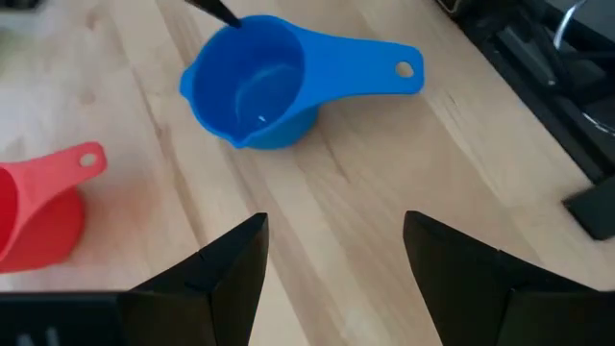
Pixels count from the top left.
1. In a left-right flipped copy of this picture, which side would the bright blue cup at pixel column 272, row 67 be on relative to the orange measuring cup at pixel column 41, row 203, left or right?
Left.
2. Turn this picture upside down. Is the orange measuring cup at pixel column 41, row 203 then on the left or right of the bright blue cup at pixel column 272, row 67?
Right.
